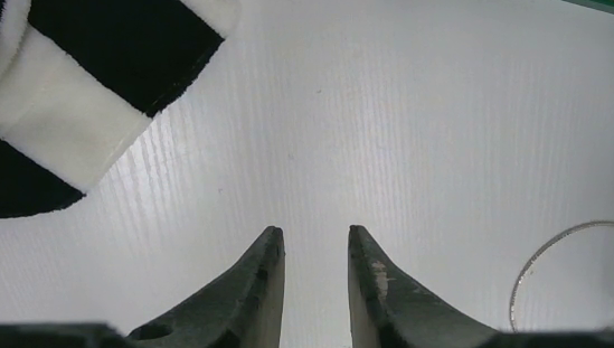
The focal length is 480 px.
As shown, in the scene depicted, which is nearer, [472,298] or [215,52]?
[215,52]

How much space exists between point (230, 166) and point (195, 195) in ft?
0.085

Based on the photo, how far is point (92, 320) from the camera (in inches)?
11.19

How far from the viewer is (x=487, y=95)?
27.6cm

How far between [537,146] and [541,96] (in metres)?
0.030

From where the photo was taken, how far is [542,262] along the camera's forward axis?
1.055 ft

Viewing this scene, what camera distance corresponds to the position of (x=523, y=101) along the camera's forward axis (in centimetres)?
28.0

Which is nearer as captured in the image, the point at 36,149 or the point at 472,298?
the point at 36,149

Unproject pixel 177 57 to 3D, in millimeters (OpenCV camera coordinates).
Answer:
(-61, -55, 231)

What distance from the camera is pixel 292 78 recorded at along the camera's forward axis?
0.256m

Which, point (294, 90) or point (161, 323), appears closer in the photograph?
point (161, 323)

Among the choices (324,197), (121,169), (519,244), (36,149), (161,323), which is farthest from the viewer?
(519,244)

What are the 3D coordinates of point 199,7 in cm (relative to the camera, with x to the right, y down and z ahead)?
(-4.9, -7.6, 22.3)

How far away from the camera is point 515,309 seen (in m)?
0.331

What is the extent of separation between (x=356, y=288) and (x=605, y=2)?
23.0cm

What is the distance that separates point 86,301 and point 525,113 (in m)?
0.279

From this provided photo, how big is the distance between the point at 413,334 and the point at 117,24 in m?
0.206

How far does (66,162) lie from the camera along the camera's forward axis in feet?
0.781

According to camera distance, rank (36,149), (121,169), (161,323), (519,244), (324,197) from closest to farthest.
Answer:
(161,323) < (36,149) < (121,169) < (324,197) < (519,244)

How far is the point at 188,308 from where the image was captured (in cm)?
8.6

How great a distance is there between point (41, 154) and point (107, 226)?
5.4cm

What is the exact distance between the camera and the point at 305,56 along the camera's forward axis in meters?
0.254

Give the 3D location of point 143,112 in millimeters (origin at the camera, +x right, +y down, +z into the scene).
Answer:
(-80, -30, 239)
